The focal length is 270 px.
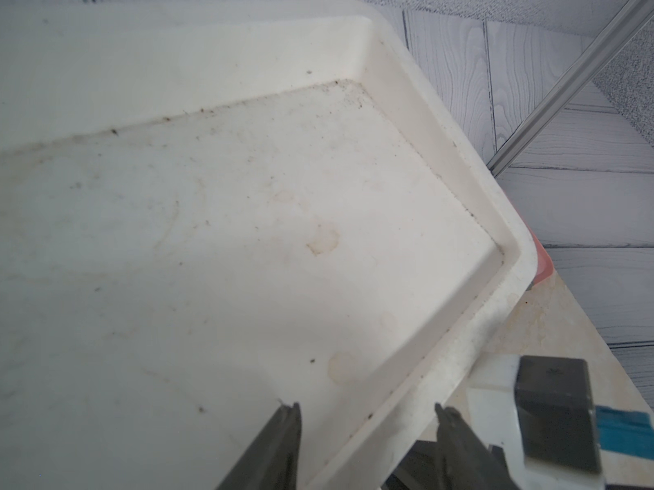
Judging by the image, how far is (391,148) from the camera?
0.525ft

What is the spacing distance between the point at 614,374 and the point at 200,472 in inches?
25.51

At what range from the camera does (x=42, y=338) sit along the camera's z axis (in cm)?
9.3

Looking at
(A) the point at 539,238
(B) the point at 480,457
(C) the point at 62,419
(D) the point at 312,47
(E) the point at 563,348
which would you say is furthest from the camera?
(A) the point at 539,238

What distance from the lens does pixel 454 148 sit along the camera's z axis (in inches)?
5.80

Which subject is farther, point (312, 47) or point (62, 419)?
point (312, 47)

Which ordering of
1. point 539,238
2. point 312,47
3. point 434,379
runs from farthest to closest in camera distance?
point 539,238
point 312,47
point 434,379

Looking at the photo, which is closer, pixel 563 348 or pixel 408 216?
pixel 408 216

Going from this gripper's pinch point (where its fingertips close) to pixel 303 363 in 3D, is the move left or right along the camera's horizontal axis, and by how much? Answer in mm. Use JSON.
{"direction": "left", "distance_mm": 20}

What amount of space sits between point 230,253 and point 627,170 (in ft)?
2.079

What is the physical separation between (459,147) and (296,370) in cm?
13.6

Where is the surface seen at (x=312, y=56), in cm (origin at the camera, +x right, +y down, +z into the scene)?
(-0.6, -9.0, 14.7)

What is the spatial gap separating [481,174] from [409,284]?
3.06 inches

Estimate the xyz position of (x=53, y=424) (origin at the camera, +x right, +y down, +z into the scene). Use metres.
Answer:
(-0.077, 0.048, 0.086)

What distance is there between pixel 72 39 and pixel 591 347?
2.239ft

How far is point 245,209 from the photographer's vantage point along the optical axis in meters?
0.126

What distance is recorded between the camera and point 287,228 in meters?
0.127

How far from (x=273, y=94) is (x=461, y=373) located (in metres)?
0.155

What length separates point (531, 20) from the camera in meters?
0.356

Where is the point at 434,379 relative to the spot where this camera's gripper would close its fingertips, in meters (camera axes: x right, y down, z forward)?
(0.035, -0.002, 0.017)

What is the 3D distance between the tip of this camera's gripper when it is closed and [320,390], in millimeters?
18

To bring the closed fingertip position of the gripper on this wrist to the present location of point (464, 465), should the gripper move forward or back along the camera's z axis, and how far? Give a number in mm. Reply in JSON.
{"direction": "back", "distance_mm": 32}

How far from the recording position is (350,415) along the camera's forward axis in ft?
0.335

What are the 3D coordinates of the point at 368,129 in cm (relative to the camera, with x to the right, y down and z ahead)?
(2.5, -6.2, 16.1)

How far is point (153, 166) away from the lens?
0.387 ft

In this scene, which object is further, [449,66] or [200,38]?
[449,66]

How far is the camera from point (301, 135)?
0.146 metres
